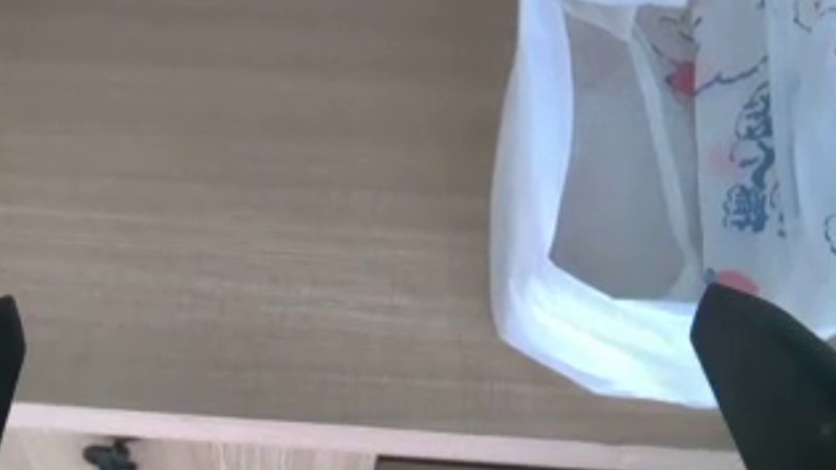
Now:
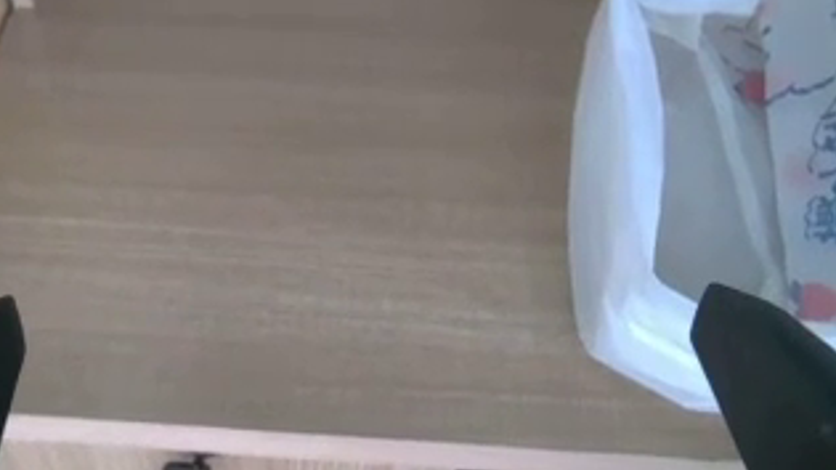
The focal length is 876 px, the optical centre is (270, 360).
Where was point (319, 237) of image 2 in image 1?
[244, 224]
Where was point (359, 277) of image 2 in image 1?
[281, 263]
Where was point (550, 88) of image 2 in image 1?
[484, 79]
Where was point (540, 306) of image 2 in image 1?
[459, 293]
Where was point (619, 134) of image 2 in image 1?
[526, 120]
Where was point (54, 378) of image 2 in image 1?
out of view
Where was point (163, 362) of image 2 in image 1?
[81, 346]
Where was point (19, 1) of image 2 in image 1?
out of view
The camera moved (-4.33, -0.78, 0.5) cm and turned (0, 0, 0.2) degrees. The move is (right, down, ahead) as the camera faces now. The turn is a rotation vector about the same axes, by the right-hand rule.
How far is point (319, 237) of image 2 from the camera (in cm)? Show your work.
In image 1: (244, 224)
Lens distortion: small
Without the rotation = (244, 224) rotated by (0, 0, -0.2) degrees = (244, 224)
Disparity in x = 244 - 319 = -75 px
Pixels from centre = 244 - 270 = -26 px
Depth = (focal length × move right - pixels from centre × move ahead) / disparity = (876 × (-4.33) - (-26) × 0.5) / (-75) = (-3793.08 - (-13)) / (-75) = -3780.08 / (-75) = 50.4 cm
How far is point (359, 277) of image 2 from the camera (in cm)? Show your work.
In image 1: (281, 263)
Lens distortion: small
Without the rotation = (281, 263) rotated by (0, 0, -0.2) degrees = (281, 263)
Disparity in x = 281 - 359 = -78 px
Pixels from centre = 281 - 270 = 11 px
Depth = (focal length × move right - pixels from centre × move ahead) / disparity = (876 × (-4.33) - 11 × 0.5) / (-78) = (-3793.08 - 5.5) / (-78) = -3798.58 / (-78) = 48.7 cm
